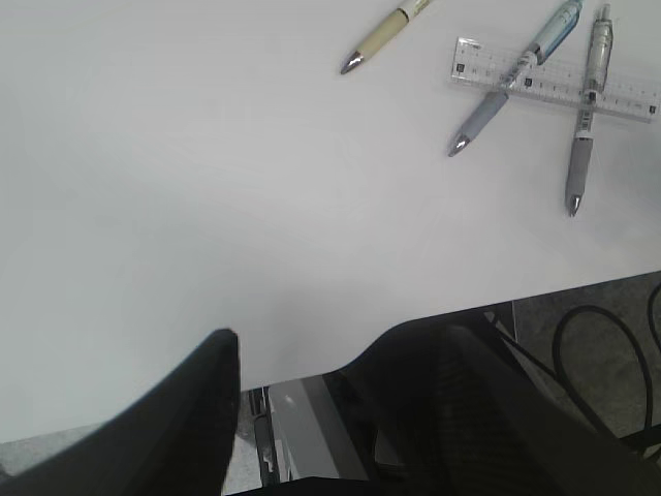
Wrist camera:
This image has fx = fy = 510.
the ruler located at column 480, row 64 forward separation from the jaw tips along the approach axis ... 268 millimetres
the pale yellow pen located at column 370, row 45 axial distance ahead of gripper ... 247 millimetres
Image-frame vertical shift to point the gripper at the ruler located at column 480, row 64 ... Up
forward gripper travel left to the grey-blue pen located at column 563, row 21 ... 283 millimetres
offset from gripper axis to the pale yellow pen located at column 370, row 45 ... 21 millimetres to the right and 67 millimetres up
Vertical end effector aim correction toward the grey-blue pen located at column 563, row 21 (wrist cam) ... Up
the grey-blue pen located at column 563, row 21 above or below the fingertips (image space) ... Above
